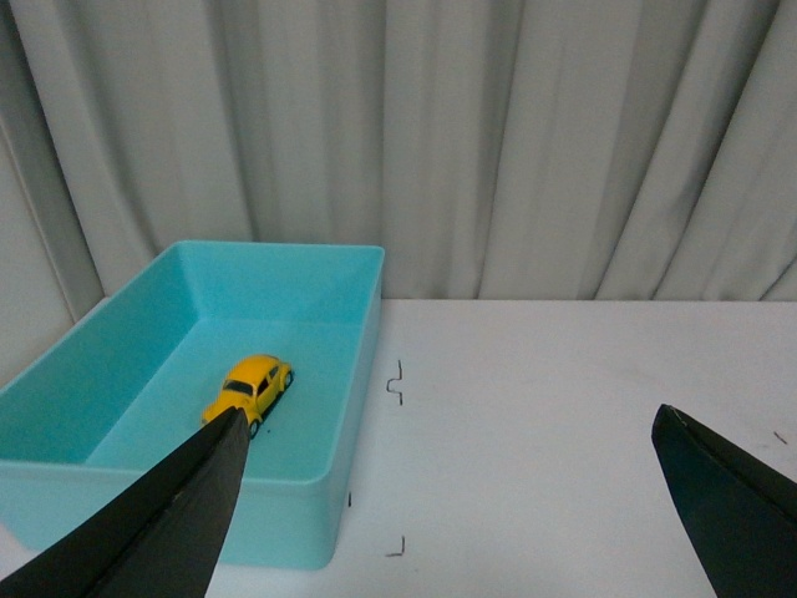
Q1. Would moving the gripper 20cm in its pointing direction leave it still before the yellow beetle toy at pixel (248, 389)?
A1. yes

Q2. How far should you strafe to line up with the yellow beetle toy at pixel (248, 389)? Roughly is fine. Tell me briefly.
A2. Maybe 13cm left.

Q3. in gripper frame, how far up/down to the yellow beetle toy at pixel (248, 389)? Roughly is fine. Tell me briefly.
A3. You'd move 20cm down.

